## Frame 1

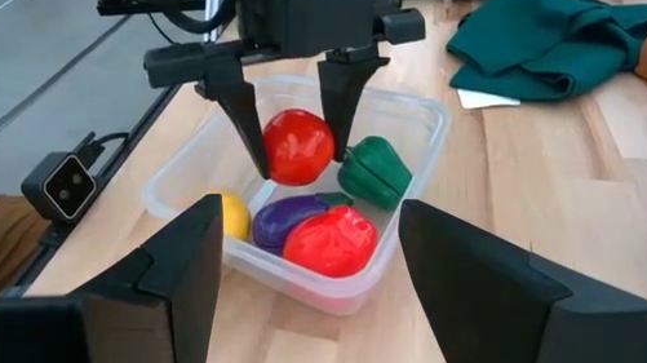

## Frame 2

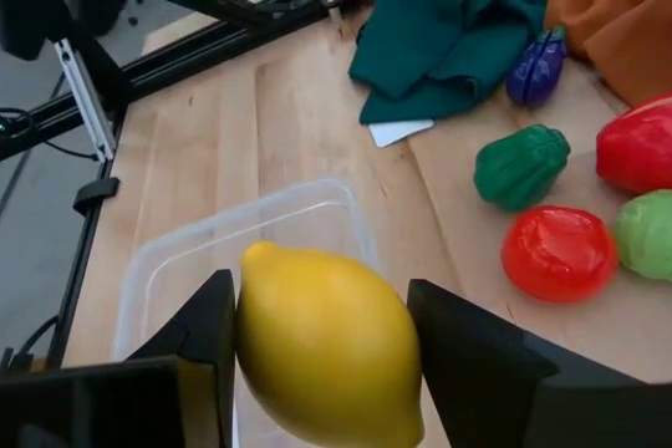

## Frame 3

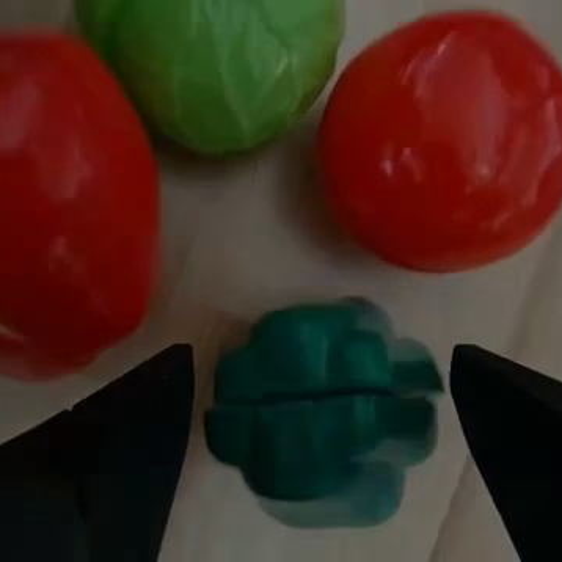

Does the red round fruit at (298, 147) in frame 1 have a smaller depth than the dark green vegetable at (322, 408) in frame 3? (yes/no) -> no
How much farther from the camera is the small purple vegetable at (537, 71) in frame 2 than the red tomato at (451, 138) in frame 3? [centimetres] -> 19.4 centimeters
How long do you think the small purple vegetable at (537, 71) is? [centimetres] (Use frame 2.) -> ~6.4 centimeters
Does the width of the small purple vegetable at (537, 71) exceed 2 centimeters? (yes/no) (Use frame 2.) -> yes
